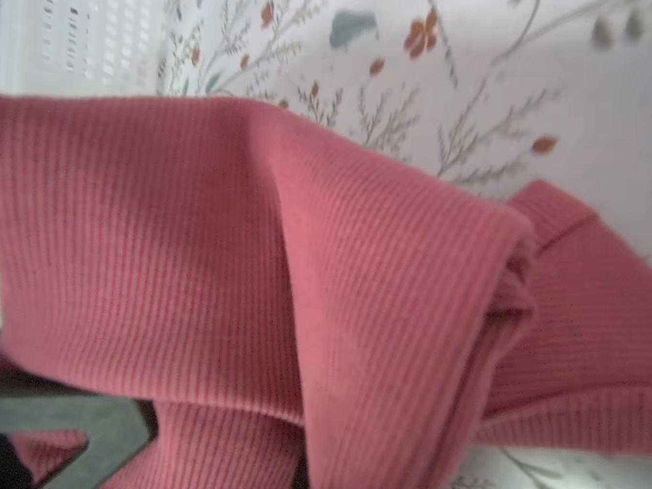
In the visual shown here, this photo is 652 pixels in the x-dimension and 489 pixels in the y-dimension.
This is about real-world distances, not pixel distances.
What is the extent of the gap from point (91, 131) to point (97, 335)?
0.047m

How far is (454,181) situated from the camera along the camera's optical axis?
0.398 feet

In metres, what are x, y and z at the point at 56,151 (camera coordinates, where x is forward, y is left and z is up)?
(0.081, 0.063, 0.020)

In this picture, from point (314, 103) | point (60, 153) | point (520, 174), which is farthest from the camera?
point (314, 103)

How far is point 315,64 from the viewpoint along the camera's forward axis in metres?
0.180

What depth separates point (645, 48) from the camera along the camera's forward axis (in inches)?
3.29

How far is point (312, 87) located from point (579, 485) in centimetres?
19.3

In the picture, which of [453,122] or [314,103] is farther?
[314,103]

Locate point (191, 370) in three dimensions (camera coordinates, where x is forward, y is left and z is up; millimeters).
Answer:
(84, 33, -29)

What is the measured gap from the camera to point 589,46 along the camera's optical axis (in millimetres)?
93

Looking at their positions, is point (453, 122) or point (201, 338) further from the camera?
point (453, 122)

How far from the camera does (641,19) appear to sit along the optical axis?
0.085 meters

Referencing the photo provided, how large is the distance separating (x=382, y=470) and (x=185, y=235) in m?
0.069

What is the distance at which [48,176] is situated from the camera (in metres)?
0.081

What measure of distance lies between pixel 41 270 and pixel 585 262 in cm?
14.4

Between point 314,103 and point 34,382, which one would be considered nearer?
point 34,382

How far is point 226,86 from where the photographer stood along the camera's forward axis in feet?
0.819

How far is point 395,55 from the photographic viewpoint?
0.468ft

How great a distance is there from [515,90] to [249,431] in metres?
0.131

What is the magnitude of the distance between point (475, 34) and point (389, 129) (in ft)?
0.149

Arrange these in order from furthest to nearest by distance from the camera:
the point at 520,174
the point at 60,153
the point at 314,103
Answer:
the point at 314,103
the point at 520,174
the point at 60,153

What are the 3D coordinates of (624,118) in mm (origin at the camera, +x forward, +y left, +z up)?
(86, -86, 34)

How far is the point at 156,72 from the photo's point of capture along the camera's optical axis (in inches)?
13.95
